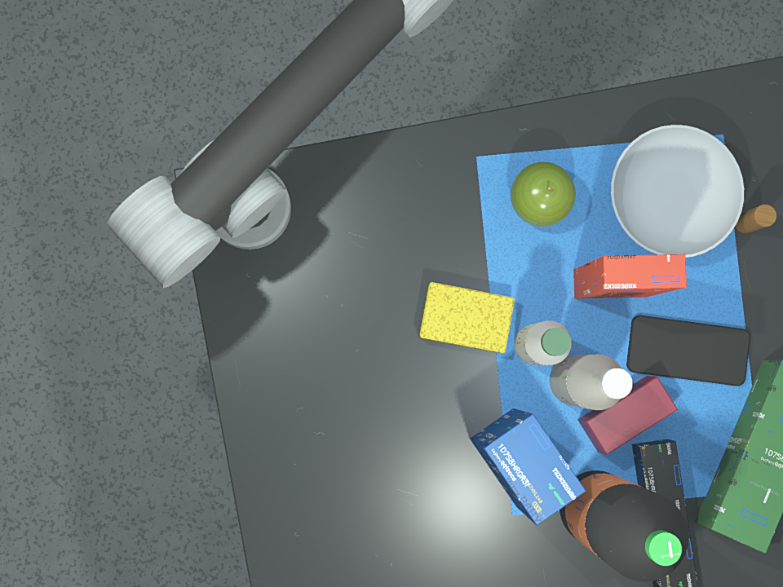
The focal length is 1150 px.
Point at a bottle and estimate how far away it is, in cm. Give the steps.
Position in the image: (542, 343)
Edge pixels: (538, 323), (547, 364)
Size in pixels = √((547 − 538)² + (364 − 323)²) = 42 px
Physical size ≈ 4.6 cm
Distance from the camera = focal length × physical size ÷ size in pixels = 1150 × 4.6 ÷ 42 = 126.0 cm
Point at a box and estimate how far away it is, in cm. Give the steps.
Position in the image: (528, 465)
Edge pixels: (501, 483), (554, 446)
Size in pixels = √((554 − 501)² + (483 − 446)²) = 65 px
Physical size ≈ 7.0 cm
Distance from the camera = focal length × physical size ÷ size in pixels = 1150 × 7.0 ÷ 65 = 123.8 cm
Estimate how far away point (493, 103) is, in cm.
203.8
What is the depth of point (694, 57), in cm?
205.3
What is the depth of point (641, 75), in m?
2.048
